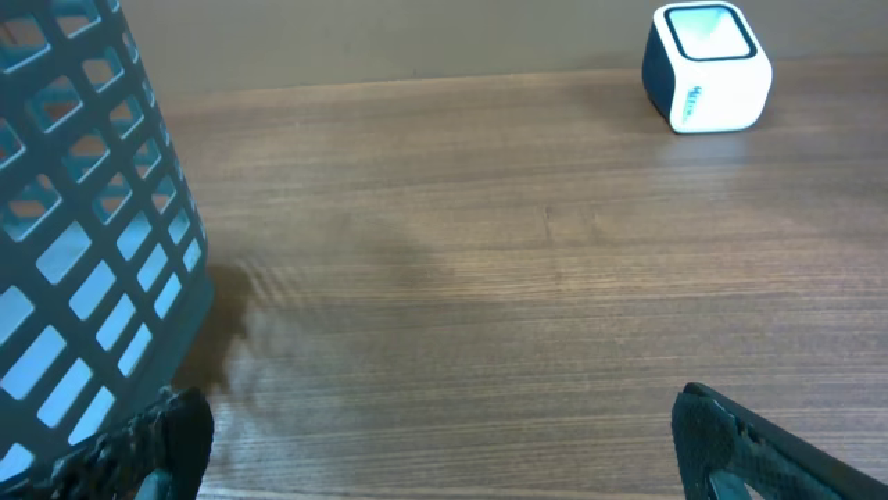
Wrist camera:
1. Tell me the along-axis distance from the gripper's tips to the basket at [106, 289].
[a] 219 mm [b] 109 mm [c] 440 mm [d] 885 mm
b
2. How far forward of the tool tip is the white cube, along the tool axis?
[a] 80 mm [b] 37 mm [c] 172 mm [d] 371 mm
d
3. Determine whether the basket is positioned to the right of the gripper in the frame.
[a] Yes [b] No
b
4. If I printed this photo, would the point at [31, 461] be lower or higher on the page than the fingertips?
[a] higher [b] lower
b
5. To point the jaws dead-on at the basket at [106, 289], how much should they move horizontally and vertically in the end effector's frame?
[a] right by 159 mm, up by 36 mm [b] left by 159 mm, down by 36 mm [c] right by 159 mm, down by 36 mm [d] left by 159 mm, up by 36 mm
b
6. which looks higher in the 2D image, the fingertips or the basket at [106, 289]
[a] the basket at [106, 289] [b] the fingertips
a
